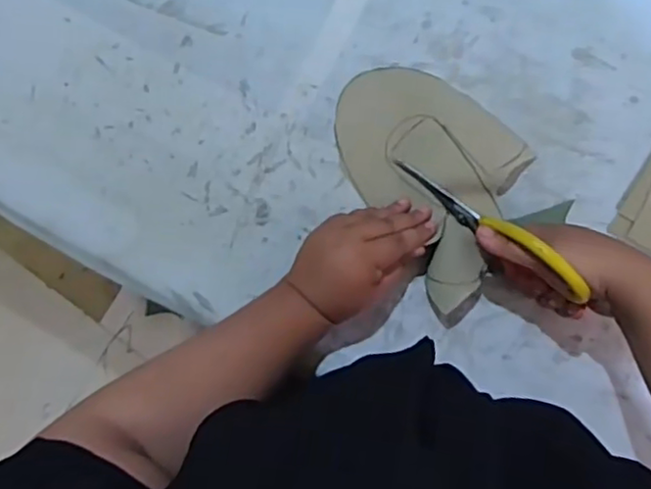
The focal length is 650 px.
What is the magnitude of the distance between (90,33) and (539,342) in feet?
1.820

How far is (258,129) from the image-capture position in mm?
655

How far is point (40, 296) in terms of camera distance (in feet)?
6.074

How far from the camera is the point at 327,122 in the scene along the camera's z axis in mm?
644

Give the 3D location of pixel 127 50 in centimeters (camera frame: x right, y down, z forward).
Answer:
(-20.9, -20.5, 67.5)

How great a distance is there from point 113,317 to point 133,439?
3.707ft

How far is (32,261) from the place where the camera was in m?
1.537

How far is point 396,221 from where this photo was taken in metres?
0.590

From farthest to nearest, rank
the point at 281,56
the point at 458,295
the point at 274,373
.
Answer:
1. the point at 281,56
2. the point at 458,295
3. the point at 274,373

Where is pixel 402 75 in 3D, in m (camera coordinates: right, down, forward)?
(0.075, -0.164, 0.627)

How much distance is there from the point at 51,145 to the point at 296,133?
0.261 meters

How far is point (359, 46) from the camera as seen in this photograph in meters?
0.641

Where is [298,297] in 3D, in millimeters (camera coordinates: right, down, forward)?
(-24, 46, 573)

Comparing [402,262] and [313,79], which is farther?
[313,79]

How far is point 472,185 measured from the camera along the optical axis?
61.9cm

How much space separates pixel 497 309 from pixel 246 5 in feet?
1.300

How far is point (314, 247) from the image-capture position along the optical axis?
591mm

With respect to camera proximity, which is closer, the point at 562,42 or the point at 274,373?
the point at 274,373

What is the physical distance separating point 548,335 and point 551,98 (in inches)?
8.83

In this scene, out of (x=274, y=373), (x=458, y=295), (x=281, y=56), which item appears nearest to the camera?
(x=274, y=373)

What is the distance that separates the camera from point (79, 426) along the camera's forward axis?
1.438 ft

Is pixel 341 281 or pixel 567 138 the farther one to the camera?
pixel 567 138

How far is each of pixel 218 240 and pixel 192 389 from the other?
0.191m
